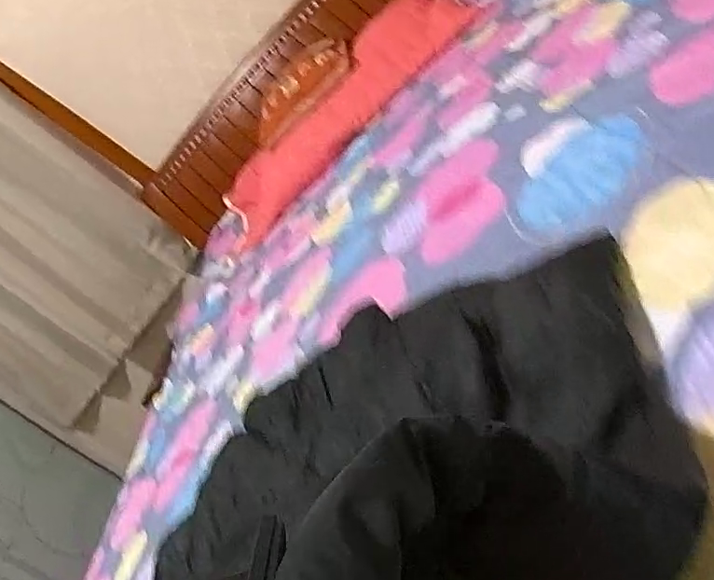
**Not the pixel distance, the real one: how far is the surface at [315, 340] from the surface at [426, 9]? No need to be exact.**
About 110cm.

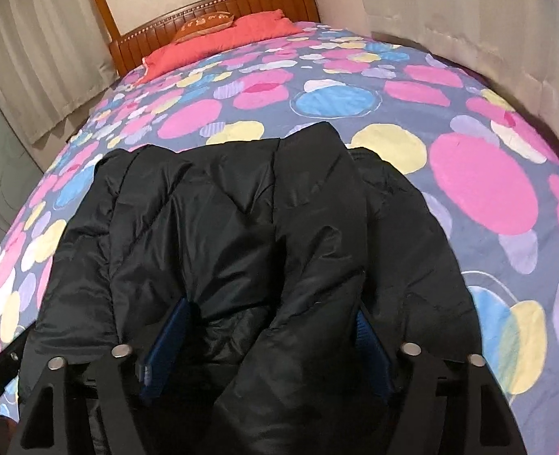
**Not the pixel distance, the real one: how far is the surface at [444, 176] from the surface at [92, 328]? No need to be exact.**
About 34cm.

